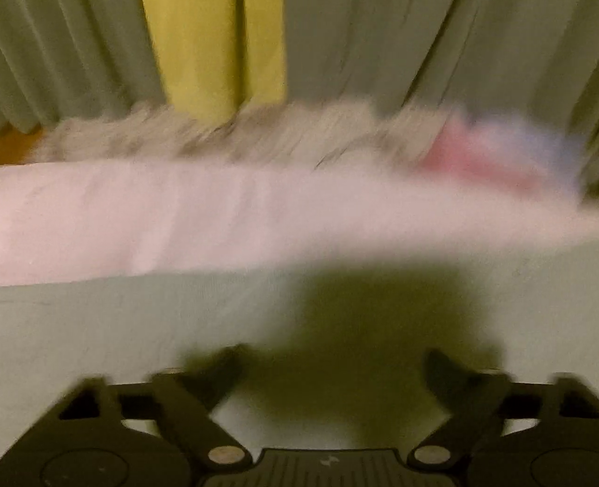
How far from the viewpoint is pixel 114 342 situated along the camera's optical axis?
19.1cm

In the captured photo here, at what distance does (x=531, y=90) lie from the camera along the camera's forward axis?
0.732 m

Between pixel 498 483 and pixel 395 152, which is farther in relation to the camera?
pixel 395 152

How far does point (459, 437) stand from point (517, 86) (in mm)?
984

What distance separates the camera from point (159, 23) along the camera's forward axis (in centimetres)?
64.1

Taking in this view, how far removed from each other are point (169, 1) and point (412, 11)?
1.717ft

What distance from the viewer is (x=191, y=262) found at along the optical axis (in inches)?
8.72

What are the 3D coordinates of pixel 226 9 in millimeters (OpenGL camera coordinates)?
(-164, 501, -617)

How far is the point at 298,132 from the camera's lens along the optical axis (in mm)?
837

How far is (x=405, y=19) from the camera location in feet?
2.073

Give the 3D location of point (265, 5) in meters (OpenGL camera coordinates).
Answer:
(-0.083, 0.507, -0.618)

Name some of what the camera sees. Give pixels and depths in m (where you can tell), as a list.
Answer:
- pink sheet (184, 217)
- yellow strip (212, 25): 0.645 m

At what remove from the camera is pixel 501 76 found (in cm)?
71.9

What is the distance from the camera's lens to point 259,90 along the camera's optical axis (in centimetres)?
81.0

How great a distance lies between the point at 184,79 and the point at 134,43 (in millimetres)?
168

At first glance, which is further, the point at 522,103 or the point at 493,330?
the point at 522,103

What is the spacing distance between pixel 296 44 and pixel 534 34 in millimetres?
577

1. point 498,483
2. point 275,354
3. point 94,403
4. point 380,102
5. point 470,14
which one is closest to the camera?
point 498,483
